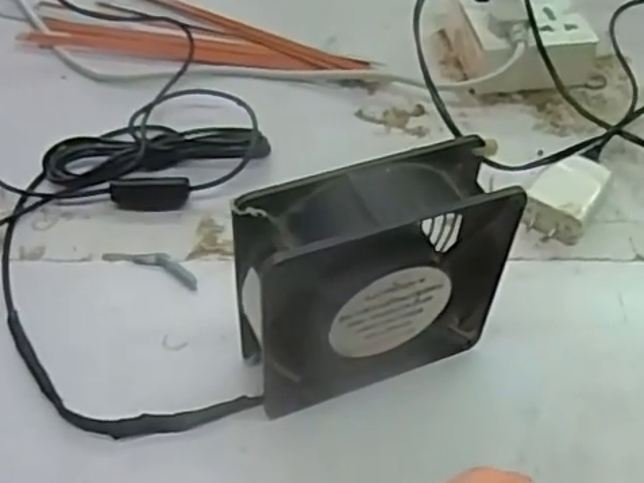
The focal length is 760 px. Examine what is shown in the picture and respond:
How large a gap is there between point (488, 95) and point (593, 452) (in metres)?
0.277

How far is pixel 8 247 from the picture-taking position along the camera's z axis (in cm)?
43.5

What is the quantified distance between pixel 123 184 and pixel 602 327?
0.942 ft

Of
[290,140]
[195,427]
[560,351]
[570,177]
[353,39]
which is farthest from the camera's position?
[353,39]

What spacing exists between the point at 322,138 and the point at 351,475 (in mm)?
236

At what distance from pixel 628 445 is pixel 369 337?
0.141m

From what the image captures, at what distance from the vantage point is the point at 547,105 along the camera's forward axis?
54.2cm

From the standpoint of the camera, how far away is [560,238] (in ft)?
1.476

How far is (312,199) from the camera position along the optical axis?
316 millimetres

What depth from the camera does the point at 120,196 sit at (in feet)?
1.498

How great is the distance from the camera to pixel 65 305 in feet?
1.343

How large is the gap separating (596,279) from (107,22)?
40.8 cm

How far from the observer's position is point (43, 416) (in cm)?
36.6

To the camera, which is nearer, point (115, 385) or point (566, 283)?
point (115, 385)

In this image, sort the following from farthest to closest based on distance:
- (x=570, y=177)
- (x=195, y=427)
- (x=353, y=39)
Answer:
(x=353, y=39)
(x=570, y=177)
(x=195, y=427)

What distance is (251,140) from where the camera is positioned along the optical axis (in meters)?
0.477

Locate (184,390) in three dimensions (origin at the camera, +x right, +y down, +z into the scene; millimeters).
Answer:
(-68, 74, 378)

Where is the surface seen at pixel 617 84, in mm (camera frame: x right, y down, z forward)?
(220, -117, 560)

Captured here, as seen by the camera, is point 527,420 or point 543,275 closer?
point 527,420

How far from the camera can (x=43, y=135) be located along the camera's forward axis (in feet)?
1.634

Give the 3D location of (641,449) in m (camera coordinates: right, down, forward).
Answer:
(0.156, 0.102, 0.367)

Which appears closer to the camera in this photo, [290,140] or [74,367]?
[74,367]

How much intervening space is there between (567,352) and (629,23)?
325 millimetres
